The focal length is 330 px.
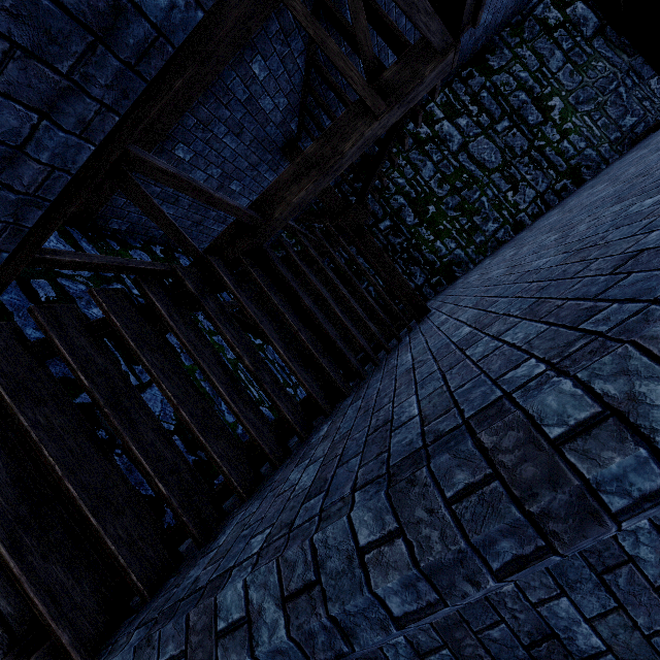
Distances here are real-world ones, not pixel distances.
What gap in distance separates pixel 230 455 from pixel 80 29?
266 centimetres

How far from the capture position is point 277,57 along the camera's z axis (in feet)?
14.2

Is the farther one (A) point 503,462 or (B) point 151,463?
(B) point 151,463

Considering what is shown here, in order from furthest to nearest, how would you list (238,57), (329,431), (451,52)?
(238,57), (451,52), (329,431)

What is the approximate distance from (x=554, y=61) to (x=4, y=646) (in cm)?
1195

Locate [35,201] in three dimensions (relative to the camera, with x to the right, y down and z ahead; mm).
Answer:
(-1410, -615, 1580)

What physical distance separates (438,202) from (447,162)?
0.97 metres

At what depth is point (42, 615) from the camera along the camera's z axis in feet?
5.87

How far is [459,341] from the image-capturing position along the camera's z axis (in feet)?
8.09

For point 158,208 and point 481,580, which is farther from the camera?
point 158,208

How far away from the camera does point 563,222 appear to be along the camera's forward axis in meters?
4.30

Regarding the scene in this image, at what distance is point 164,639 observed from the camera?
150 centimetres

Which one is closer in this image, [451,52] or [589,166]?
[451,52]

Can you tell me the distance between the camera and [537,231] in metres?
5.40

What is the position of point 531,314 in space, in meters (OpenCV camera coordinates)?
(1.15, -0.09, 1.89)

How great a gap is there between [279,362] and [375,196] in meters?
3.72

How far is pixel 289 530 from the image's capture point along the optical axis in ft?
4.99

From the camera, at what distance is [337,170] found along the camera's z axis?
3.65m

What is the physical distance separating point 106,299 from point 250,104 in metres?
3.61

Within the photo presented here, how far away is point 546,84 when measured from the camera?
764cm

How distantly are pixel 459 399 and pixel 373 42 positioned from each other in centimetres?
620

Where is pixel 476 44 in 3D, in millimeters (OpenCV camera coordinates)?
(3359, -6518, 7543)

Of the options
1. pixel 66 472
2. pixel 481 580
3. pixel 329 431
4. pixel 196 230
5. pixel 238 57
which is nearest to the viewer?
pixel 481 580
